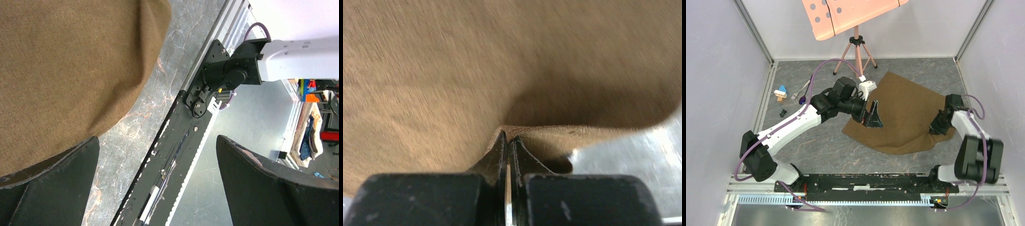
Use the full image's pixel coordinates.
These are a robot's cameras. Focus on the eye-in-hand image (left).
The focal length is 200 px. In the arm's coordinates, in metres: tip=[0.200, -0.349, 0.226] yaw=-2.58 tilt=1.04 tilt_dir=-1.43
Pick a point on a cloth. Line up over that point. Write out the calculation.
Cloth: at (40, 70)
Spot straight below the gripper: (81, 128)
Gap right in the picture ≈ -0.058 m
Gap up in the picture ≈ 0.085 m
Picture right, in the arm's axes = (cos(yaw), sin(yaw)) = (cos(-2.58), sin(-2.58)) = (-0.846, -0.533)
Picture up, in the arm's axes = (-sin(yaw), cos(yaw)) = (0.533, -0.846)
Move = gap right · picture right + gap up · picture up = -0.058 · (-0.846, -0.533) + 0.085 · (0.533, -0.846) = (0.094, -0.041) m
New position = tip + move = (0.200, -0.349) + (0.094, -0.041) = (0.294, -0.390) m
Distance to move = √(0.094² + (-0.041)²) = 0.103 m
Lined up before the move (within 0.02 m)? 0.103 ≥ 0.02, so no
